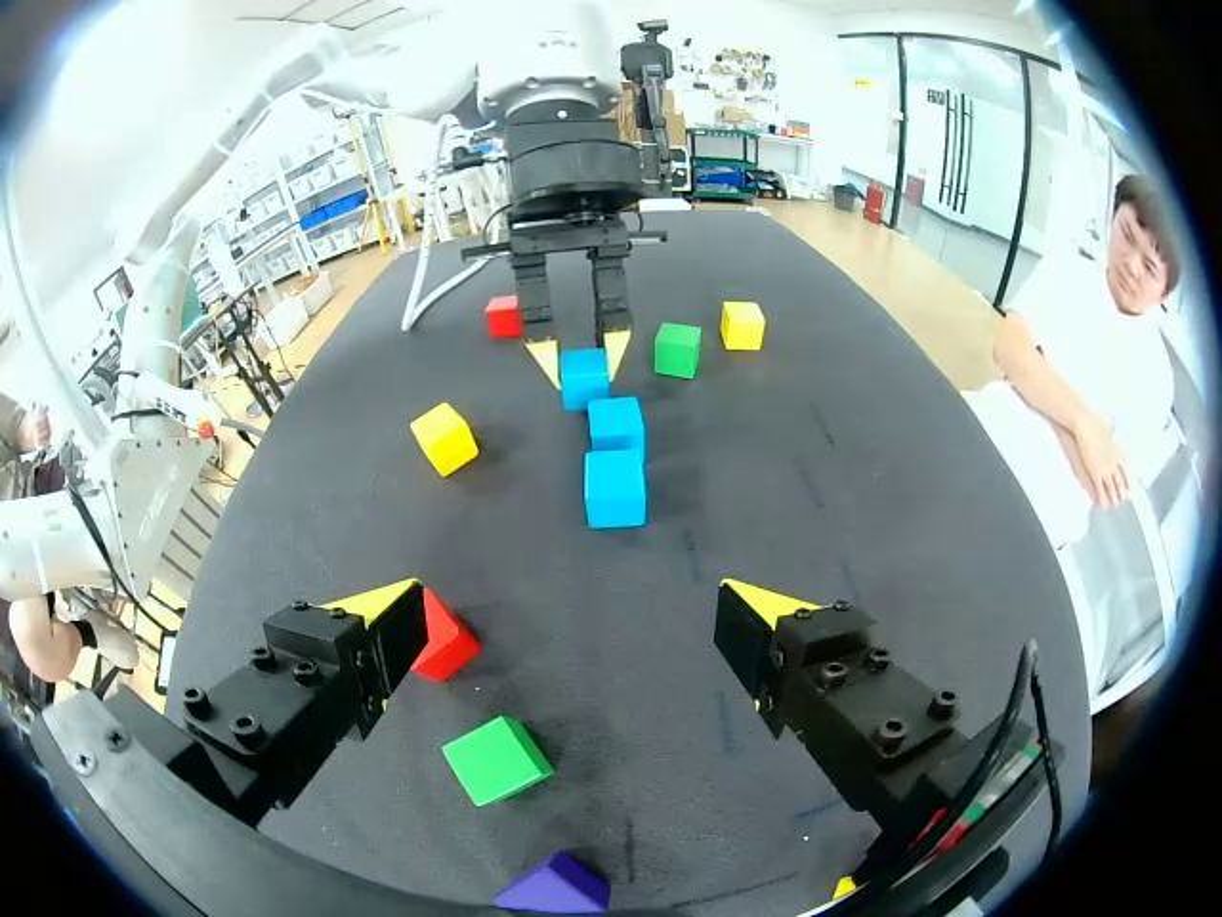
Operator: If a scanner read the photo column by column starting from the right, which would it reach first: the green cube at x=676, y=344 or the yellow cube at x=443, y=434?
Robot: the green cube
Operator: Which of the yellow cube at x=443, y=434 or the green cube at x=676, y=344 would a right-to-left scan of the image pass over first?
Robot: the green cube
